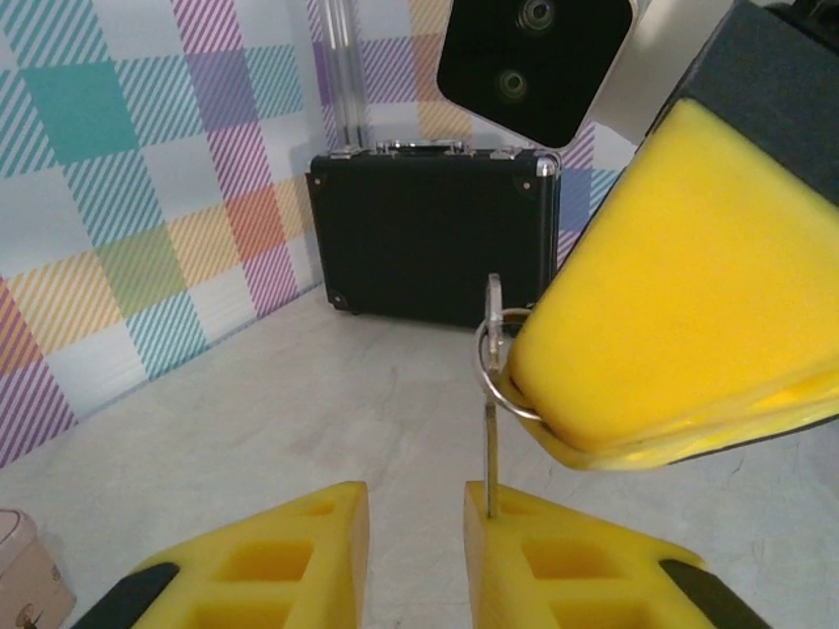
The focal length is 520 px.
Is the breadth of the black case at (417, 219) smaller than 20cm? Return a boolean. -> False
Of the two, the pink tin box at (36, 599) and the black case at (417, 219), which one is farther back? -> black case
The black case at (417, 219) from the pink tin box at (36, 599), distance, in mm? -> 463
